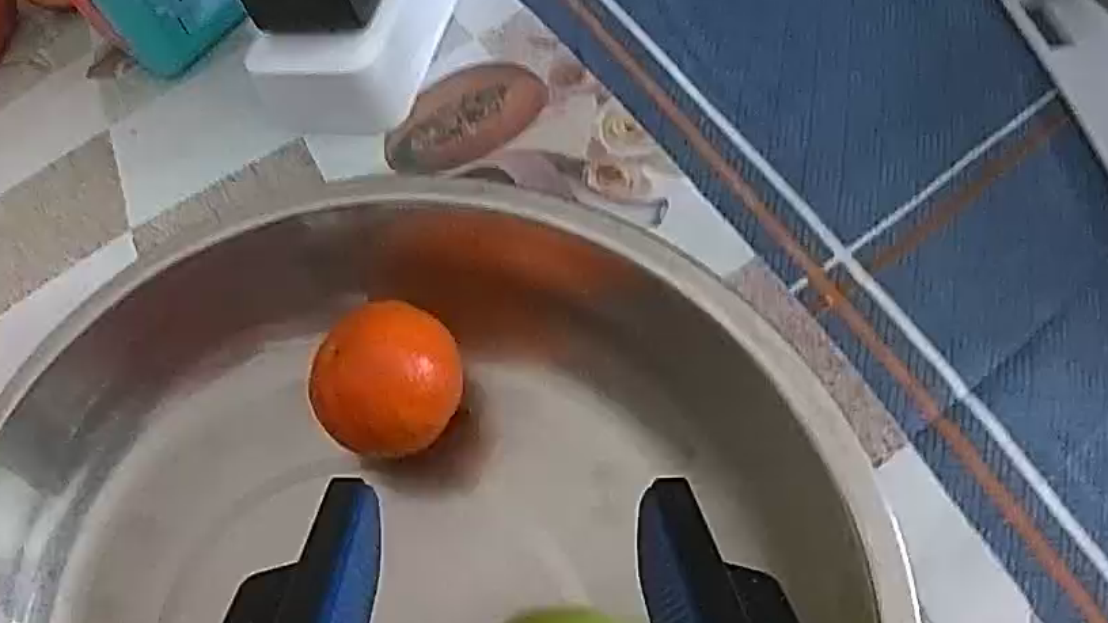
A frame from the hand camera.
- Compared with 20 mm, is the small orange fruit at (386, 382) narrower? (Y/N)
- N.
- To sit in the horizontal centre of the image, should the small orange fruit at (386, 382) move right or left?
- Right.
